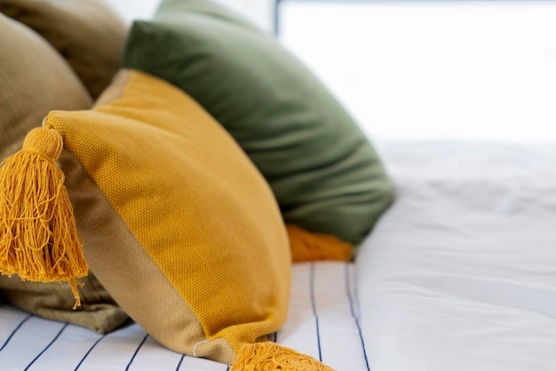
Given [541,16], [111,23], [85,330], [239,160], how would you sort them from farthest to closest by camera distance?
1. [541,16]
2. [111,23]
3. [239,160]
4. [85,330]

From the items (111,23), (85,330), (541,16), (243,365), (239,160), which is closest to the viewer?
(243,365)

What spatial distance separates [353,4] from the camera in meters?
3.24

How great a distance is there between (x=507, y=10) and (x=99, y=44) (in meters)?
2.56

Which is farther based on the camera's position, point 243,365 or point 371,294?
point 371,294

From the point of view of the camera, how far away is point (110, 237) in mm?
688

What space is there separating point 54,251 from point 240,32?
0.73m

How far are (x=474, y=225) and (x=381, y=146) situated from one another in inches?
27.6

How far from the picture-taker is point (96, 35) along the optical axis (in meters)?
1.21

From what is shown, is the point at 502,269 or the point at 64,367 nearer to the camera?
the point at 64,367

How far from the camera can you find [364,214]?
1180 millimetres

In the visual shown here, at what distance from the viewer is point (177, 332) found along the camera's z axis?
0.71m

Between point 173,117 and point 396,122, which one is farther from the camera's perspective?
point 396,122

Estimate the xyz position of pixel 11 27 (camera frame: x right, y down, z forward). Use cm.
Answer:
(-37, -22, 90)

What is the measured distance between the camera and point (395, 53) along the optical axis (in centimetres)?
334

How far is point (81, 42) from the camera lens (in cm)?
116

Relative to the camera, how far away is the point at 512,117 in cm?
340

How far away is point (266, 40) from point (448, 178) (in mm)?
463

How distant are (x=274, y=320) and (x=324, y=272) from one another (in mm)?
304

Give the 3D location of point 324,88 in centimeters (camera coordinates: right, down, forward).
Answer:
(9, -19, 130)

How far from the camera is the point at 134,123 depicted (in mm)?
755

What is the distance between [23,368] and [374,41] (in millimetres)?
2897

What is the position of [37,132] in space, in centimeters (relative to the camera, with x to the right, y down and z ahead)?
(-23, -5, 63)
